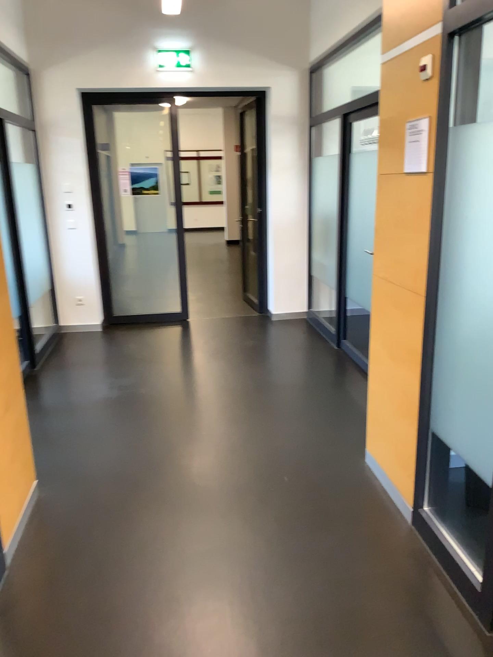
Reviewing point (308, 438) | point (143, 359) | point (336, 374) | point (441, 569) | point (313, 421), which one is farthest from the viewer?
point (143, 359)

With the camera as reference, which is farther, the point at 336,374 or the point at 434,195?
the point at 336,374

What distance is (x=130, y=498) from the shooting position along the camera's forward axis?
2.79m

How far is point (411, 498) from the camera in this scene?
2.56m

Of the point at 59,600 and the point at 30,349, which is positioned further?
the point at 30,349

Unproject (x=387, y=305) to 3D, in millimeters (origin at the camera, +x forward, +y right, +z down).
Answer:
(2486, 647, -72)

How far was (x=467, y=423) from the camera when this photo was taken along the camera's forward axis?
217 centimetres

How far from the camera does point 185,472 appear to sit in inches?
119

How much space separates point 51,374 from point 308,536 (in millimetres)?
2860

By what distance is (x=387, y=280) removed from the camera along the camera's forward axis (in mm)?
2457

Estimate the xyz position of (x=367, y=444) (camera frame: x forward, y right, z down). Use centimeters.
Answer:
(276, 62, 62)

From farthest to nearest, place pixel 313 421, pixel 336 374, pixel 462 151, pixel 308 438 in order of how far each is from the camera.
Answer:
pixel 336 374 → pixel 313 421 → pixel 308 438 → pixel 462 151

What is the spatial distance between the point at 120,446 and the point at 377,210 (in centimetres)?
206

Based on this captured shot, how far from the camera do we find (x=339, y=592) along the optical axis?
6.99 ft

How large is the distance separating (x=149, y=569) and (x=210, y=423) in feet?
4.59

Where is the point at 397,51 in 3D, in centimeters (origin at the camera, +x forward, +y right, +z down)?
(214, 60, -106)

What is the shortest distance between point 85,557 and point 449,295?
1.90 metres

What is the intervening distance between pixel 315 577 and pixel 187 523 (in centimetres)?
67

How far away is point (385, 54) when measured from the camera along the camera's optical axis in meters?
2.16

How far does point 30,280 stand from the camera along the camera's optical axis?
15.0ft

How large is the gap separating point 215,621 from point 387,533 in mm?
890

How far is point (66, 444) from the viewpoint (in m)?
3.38

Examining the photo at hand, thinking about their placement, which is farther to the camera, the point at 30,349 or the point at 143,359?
the point at 143,359
